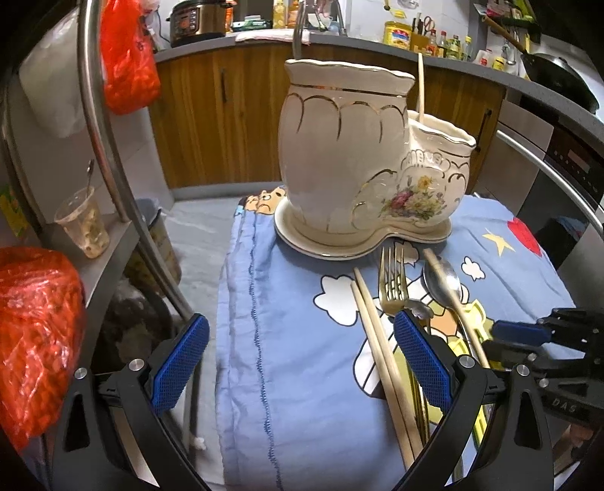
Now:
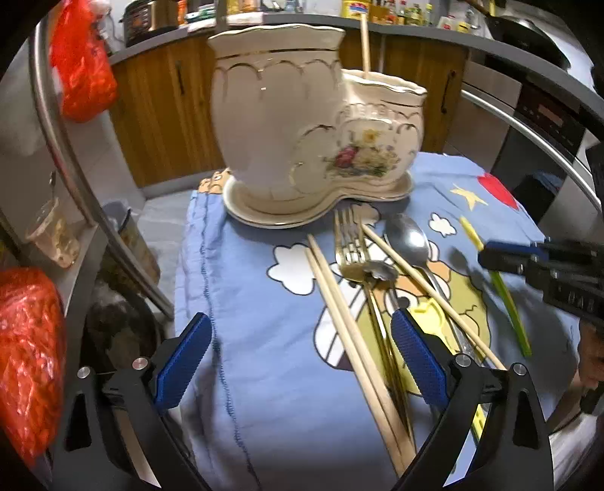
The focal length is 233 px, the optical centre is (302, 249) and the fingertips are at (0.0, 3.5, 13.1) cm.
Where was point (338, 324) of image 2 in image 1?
[376, 355]
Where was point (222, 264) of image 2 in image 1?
[269, 287]
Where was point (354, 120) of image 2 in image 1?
[413, 166]
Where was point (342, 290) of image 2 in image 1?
[383, 324]
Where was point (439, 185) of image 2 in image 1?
[474, 229]
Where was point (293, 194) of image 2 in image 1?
[348, 229]
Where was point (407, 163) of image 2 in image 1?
[451, 209]
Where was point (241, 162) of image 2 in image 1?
[301, 191]
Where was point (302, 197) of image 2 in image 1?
[355, 232]
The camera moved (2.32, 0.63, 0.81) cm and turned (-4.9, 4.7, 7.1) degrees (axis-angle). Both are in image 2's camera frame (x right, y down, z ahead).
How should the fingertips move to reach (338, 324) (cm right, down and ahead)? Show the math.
Same point in image 1: (376, 355)
Lens distortion: too large to triangulate
Depth: about 14.1 cm
Right of the camera: about 2.2 cm
Down from the camera: about 4.7 cm
From the fingertips = (right, down, depth) - fingertips = (2.2, 4.7, 14.1) - (0.0, 3.5, 13.1) = (2.2, 1.2, 1.0) cm
If I closed now, would that point be between the fingertips? maybe
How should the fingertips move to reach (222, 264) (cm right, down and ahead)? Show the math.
Same point in image 1: (269, 287)
Lens distortion: too large to triangulate
Depth: about 16.6 cm
Right of the camera: about -6.0 cm
Down from the camera: about 1.1 cm
From the fingertips = (right, down, depth) - fingertips = (-6.0, 1.1, 16.6) - (0.0, 3.5, 13.1) = (-6.0, -2.4, 3.5) cm
If I closed now, would that point be between the fingertips? no
